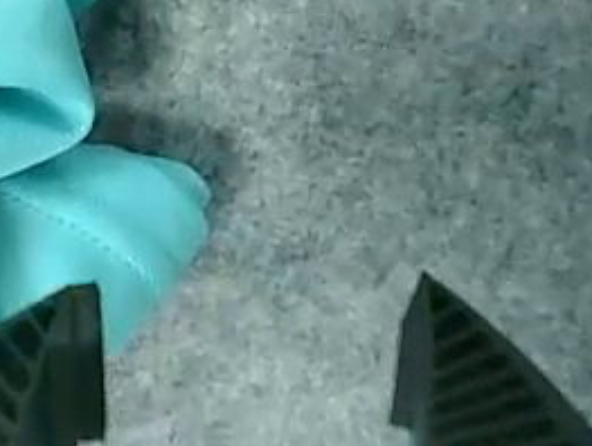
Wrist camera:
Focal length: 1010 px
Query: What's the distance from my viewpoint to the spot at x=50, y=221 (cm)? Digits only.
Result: 17.4
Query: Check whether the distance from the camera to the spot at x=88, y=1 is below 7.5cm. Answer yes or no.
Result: no
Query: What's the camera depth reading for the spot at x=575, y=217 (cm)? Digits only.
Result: 20.3
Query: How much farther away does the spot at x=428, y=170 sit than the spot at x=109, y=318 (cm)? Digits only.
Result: 2.7
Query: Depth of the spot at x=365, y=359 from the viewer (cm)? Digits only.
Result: 20.5
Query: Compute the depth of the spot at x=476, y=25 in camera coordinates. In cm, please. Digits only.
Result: 19.9
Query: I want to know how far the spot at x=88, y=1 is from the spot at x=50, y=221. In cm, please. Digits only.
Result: 4.2
